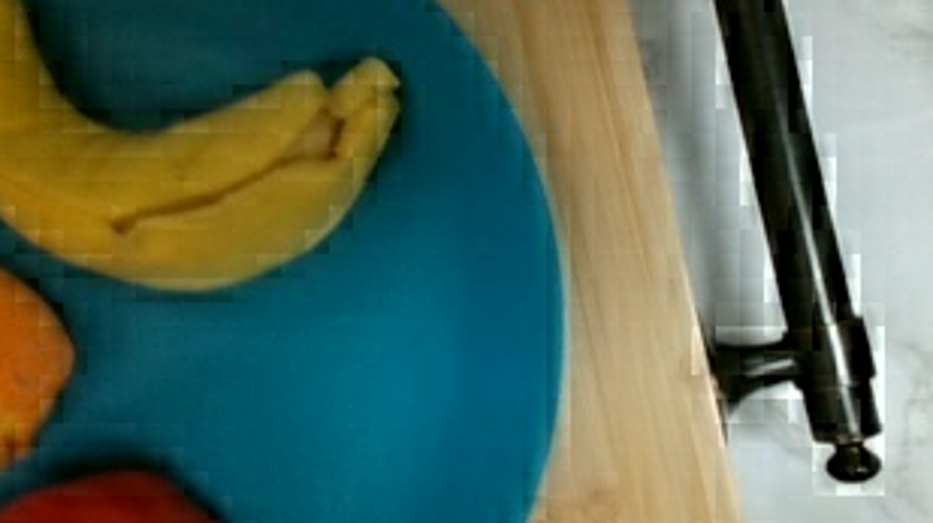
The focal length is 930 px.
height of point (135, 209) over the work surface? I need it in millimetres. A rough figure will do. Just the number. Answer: 174
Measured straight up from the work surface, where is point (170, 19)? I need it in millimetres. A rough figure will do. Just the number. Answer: 144
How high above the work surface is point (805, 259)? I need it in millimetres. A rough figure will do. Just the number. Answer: 90
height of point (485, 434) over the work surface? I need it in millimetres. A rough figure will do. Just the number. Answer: 145
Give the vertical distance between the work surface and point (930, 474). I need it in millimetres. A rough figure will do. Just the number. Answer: 0
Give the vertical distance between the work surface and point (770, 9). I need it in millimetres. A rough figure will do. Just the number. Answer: 88
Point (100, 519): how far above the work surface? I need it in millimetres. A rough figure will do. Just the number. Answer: 180
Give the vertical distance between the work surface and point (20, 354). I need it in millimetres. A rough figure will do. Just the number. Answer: 165
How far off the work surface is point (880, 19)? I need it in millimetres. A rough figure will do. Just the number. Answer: 0
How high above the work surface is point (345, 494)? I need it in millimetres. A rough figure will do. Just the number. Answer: 135
